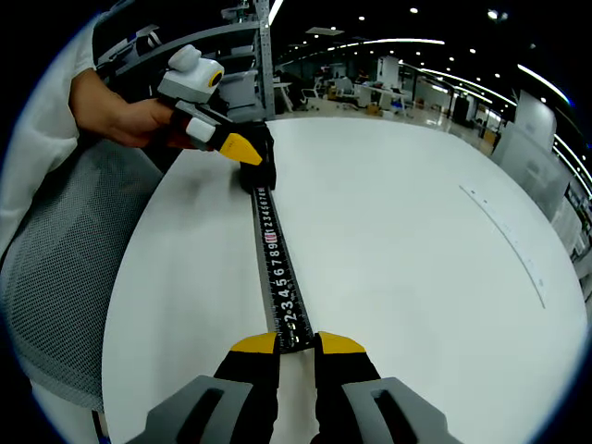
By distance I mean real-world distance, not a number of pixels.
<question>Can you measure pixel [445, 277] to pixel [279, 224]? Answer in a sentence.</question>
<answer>I get 179 mm.</answer>
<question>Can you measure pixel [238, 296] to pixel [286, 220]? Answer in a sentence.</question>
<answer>I get 95 mm.</answer>
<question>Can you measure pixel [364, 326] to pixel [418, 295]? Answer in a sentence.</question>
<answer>I get 59 mm.</answer>
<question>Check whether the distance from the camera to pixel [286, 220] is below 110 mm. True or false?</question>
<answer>false</answer>
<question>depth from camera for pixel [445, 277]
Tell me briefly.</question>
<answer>Around 155 mm.</answer>
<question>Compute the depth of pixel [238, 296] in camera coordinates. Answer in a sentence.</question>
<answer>The depth is 152 mm.</answer>
